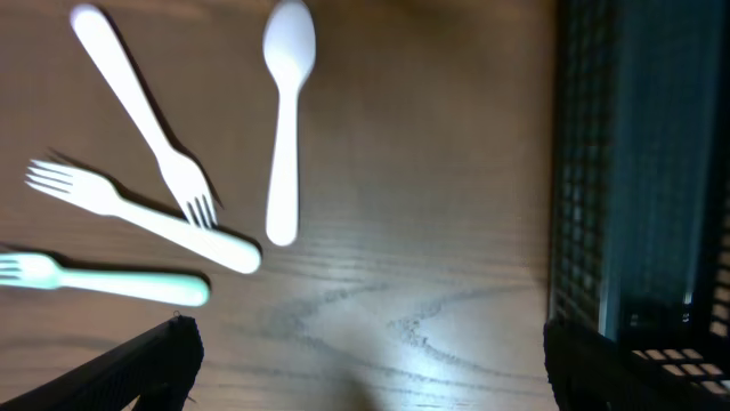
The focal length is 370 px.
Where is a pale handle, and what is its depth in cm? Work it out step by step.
Pixel: (176, 289)
Opposite edges: (62, 274), (209, 293)
Size in pixels = √((209 - 62)² + (293 - 274)²) = 148 px
Actual size ≈ 10.7 cm
Distance from the camera = focal length · actual size / size in pixels = 370 · 10.7 / 148 = 26.7 cm
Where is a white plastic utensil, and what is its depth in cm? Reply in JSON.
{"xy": [290, 47], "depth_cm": 23.5}
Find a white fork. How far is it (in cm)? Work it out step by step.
Pixel: (76, 186)
Opposite edges: (29, 166), (260, 261)
Size in pixels = √((260 - 29)² + (261 - 166)²) = 250 px
Actual size ≈ 17.5 cm
Distance from the camera = focal length · actual size / size in pixels = 370 · 17.5 / 250 = 25.9 cm
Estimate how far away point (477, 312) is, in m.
0.272
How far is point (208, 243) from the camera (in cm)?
26.0
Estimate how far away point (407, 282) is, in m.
0.269
